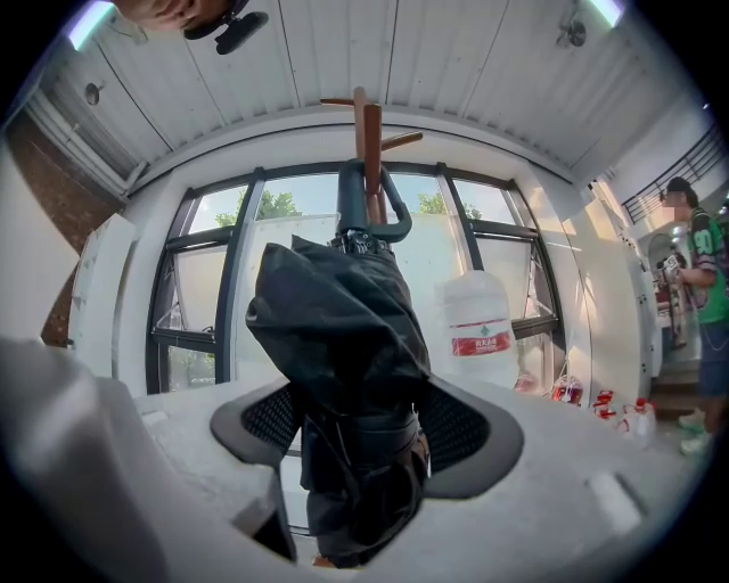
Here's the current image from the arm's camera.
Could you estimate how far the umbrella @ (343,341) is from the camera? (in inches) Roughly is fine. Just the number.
4

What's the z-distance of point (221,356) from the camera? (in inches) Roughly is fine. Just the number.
33

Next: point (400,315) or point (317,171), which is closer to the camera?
point (400,315)

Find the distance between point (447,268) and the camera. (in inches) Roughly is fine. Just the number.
45

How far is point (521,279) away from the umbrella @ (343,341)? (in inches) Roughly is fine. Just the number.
71

